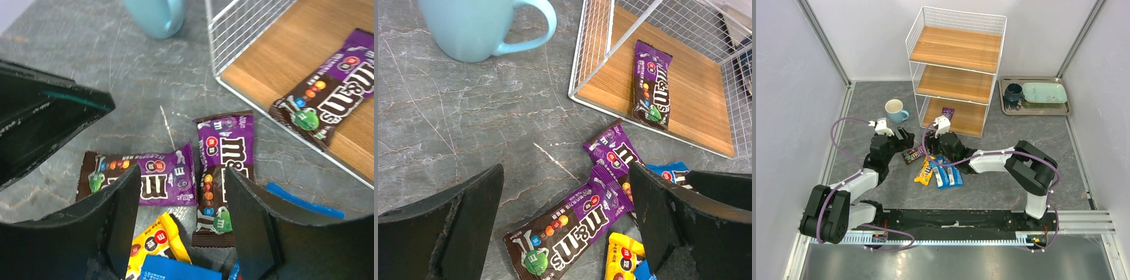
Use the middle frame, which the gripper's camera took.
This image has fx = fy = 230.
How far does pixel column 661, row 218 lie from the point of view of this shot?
Roughly 9.7 cm.

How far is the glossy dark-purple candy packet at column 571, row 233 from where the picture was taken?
Roughly 21.2 cm.

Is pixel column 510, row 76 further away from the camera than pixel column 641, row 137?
No.

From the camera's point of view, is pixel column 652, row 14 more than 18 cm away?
Yes.

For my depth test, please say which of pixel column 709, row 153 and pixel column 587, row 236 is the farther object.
Pixel column 709, row 153.

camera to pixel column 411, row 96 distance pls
Roughly 20.6 cm.

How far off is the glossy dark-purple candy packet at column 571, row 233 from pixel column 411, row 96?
Roughly 19.2 cm.

